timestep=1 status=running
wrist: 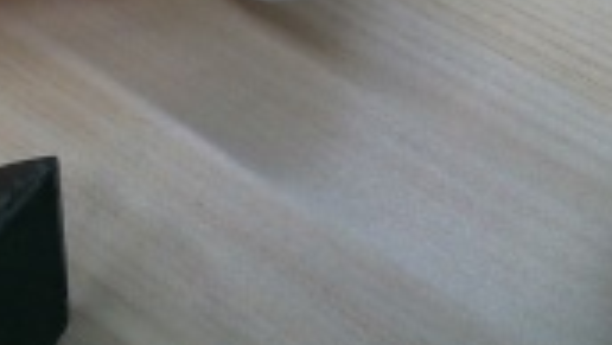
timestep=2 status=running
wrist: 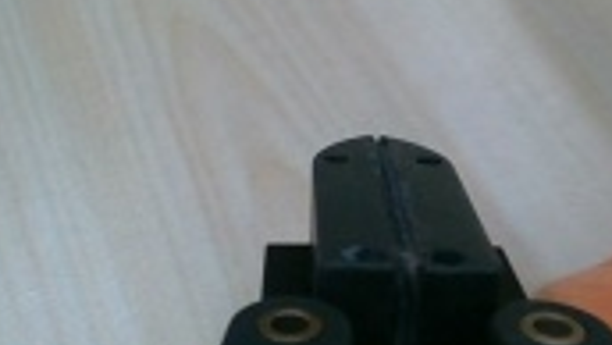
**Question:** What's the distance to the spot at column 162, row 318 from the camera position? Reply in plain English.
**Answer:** 15.3 centimeters or so.

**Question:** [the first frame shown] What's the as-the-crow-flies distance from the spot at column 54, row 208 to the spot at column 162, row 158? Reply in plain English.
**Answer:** Close to 3.0 centimeters.

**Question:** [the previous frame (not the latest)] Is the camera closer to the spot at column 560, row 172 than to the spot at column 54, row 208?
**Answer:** No.

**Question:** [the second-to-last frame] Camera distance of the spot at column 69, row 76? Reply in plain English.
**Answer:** Looks like 11.8 centimeters.

